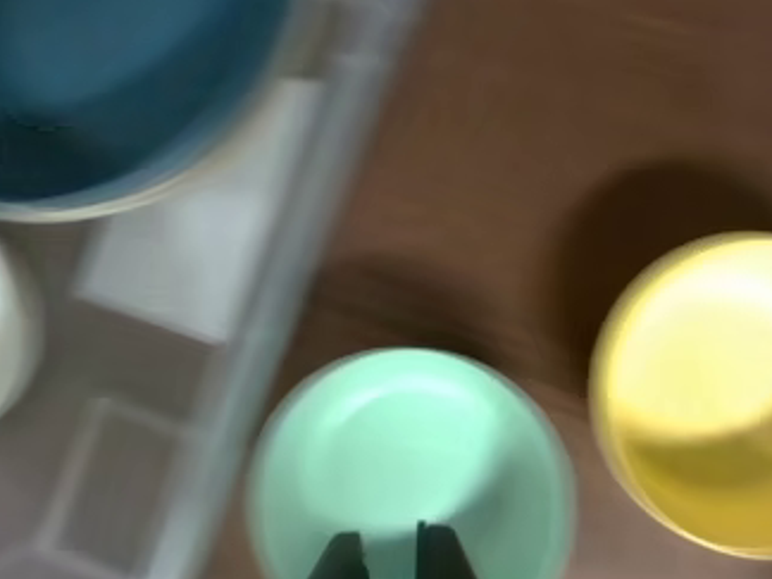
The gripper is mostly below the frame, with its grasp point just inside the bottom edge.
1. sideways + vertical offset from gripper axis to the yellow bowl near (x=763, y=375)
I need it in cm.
To center the yellow bowl near (x=763, y=375) on the tool axis, the gripper moves 17 centimetres to the right and 10 centimetres down.
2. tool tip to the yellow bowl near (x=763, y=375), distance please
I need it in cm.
The distance from the fingertips to the yellow bowl near (x=763, y=375) is 29 centimetres.
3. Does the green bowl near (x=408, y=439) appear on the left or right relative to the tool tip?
The green bowl near (x=408, y=439) is positioned to the gripper's right.
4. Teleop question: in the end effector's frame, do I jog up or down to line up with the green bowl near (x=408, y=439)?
In the gripper's frame, pointing straight at the green bowl near (x=408, y=439) requires the gripper to move down.
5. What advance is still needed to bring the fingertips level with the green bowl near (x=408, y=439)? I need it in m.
Only counting the approach direction, the green bowl near (x=408, y=439) is forward of the fingertip plane by 0.21 metres.
